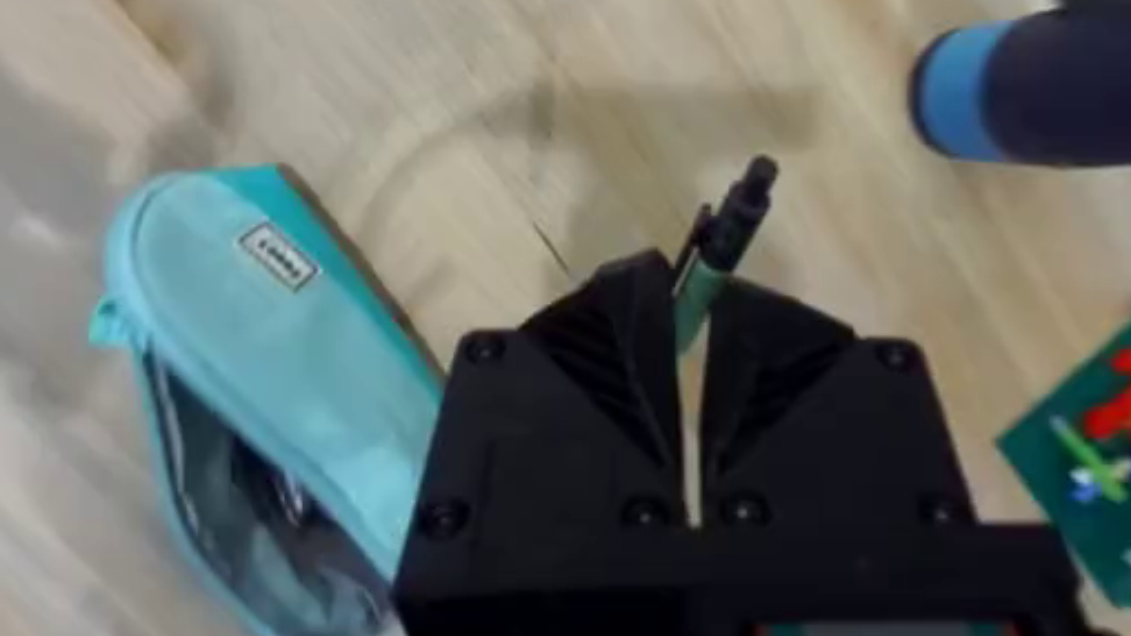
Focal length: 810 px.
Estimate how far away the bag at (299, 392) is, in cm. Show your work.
True size ≈ 12.3 cm
Edge pixels: (155, 454), (417, 343)
Size in the image = √((417 - 155)² + (454 - 343)²) = 285 px
Depth = focal length × true size / size in the image = 810 × 12.3 / 285 = 35.0 cm
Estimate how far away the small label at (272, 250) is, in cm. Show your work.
True size ≈ 3.4 cm
Edge pixels: (249, 229), (306, 282)
Size in the image = √((306 - 249)² + (282 - 229)²) = 78 px
Depth = focal length × true size / size in the image = 810 × 3.4 / 78 = 35.3 cm
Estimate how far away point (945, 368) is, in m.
0.506
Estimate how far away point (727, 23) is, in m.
0.452
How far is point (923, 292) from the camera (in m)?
0.498
